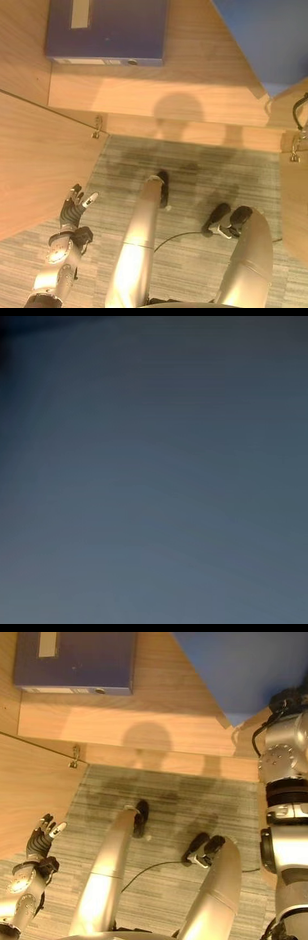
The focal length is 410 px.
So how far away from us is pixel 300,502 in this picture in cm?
8.6cm.
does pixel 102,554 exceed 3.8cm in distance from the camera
Yep.
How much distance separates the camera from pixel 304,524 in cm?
8.6cm.
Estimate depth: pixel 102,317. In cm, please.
7.9cm.
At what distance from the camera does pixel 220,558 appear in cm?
7.5cm.
